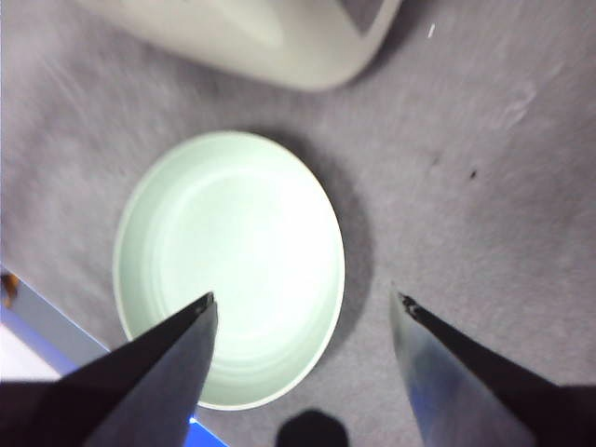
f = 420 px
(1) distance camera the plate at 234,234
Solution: 33.1 centimeters.
